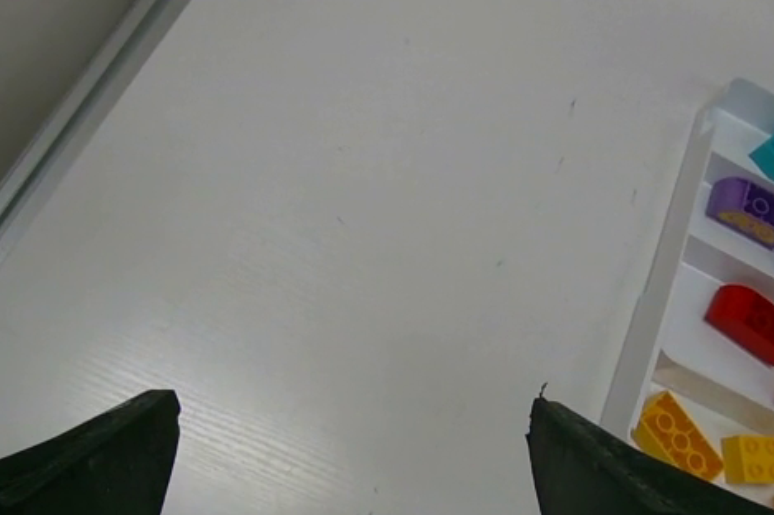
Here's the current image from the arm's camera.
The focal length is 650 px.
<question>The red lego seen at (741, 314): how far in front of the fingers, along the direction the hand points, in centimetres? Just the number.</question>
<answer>22.6</answer>
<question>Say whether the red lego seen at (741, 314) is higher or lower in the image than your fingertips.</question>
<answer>higher</answer>
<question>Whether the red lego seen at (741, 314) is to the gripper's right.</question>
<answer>yep</answer>
